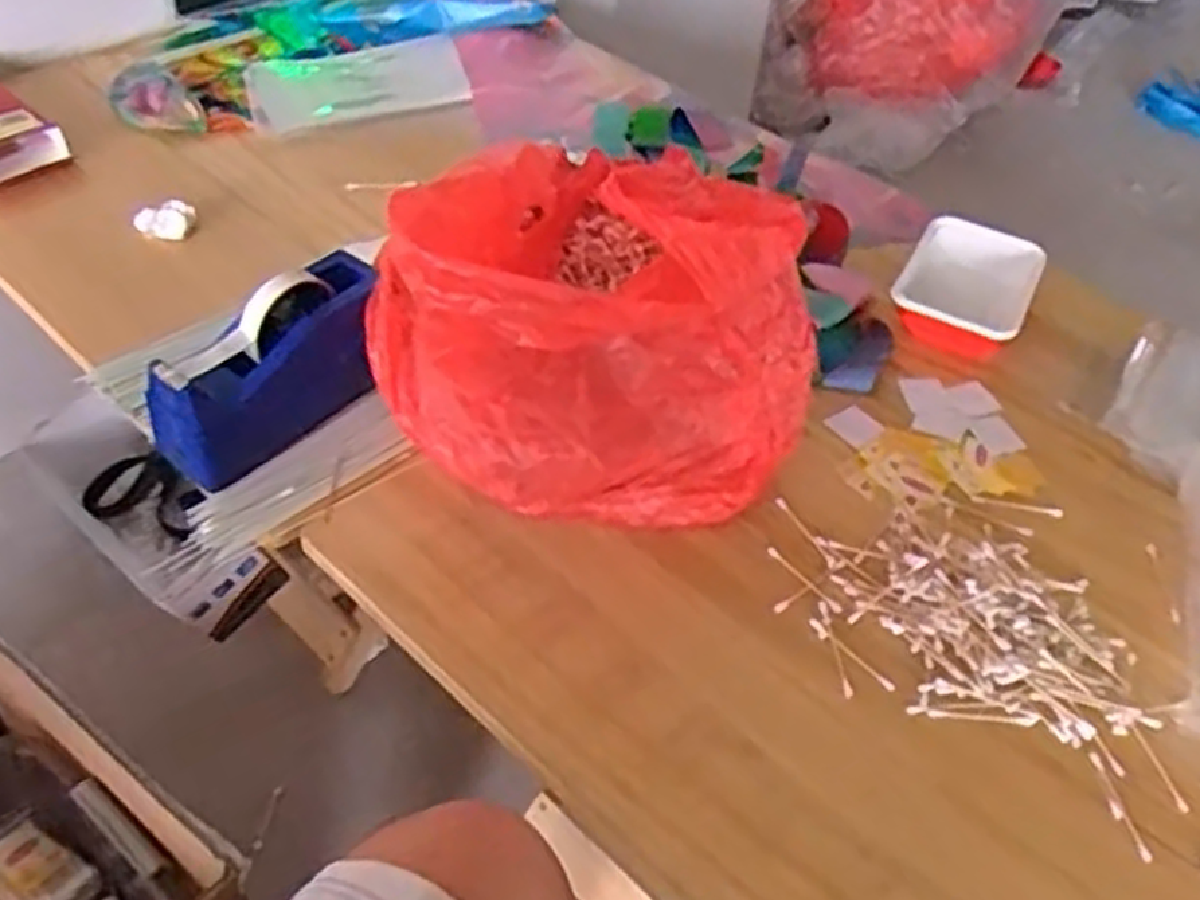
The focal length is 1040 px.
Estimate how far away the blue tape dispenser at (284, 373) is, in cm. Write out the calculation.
Endpoints: (149, 421), (375, 274)
Real size ≈ 21.2 cm
Size in the image = √((375 − 149)² + (421 − 274)²) = 270 px
Distance = focal length × real size ÷ size in the image = 1040 × 21.2 ÷ 270 = 81.7 cm
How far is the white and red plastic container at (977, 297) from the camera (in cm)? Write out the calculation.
Endpoints: (896, 278), (1023, 325)
Real size ≈ 13.2 cm
Size in the image = √((1023 − 896)² + (325 − 278)²) = 135 px
Distance = focal length × real size ÷ size in the image = 1040 × 13.2 ÷ 135 = 101.7 cm
